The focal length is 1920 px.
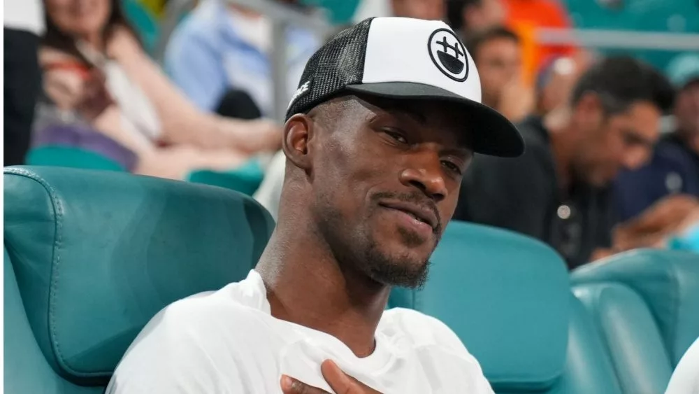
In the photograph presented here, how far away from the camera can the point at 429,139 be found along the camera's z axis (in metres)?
2.12

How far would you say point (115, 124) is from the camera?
442 centimetres

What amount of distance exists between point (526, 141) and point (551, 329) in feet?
4.67

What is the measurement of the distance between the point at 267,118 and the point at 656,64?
2527 millimetres

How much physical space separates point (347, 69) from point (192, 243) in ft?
0.94

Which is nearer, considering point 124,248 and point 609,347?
point 124,248

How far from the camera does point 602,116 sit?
491cm

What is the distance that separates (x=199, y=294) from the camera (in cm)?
207

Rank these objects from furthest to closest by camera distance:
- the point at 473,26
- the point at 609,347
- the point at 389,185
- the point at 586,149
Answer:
the point at 473,26
the point at 586,149
the point at 609,347
the point at 389,185

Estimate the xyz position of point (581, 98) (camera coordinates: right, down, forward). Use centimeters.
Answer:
(60, -25, 494)

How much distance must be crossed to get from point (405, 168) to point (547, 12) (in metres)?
5.56

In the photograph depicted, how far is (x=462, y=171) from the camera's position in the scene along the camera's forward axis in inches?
87.3

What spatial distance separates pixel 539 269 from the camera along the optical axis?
2.97 meters

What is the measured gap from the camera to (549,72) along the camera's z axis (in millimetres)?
6957

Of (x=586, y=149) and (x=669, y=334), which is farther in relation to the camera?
(x=586, y=149)

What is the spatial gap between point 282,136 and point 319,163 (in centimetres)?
12

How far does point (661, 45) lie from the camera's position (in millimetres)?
7594

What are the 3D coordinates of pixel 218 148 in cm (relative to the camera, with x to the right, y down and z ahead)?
(-34, -13, 506)

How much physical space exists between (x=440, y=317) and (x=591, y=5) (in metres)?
5.32

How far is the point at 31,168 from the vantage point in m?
2.10

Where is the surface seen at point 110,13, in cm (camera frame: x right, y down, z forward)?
(-55, -42, 446)

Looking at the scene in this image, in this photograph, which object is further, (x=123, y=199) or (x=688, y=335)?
(x=688, y=335)

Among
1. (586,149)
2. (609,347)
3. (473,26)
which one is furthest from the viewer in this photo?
(473,26)
